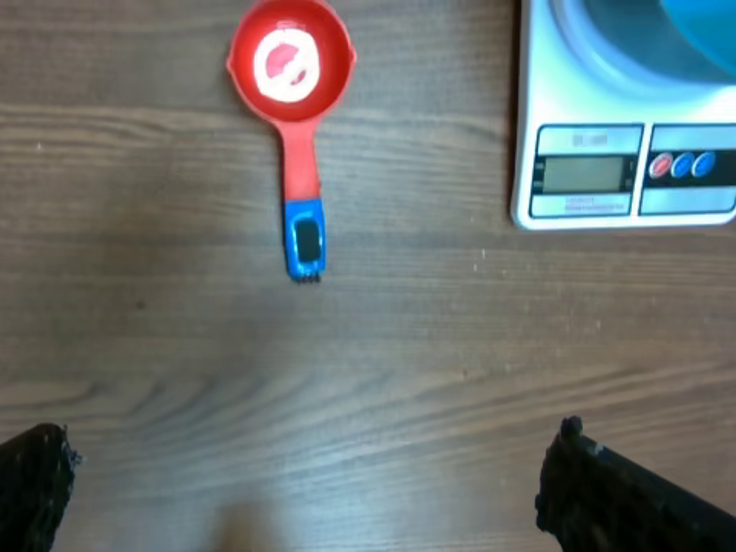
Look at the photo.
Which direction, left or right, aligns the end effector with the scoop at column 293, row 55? Left
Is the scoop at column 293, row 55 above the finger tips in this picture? Yes
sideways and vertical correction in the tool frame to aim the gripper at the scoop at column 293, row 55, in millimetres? Left by 11 millimetres, up by 61 millimetres
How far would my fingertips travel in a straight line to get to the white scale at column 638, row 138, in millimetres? 303 millimetres
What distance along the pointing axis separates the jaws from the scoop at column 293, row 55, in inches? 8.9 inches
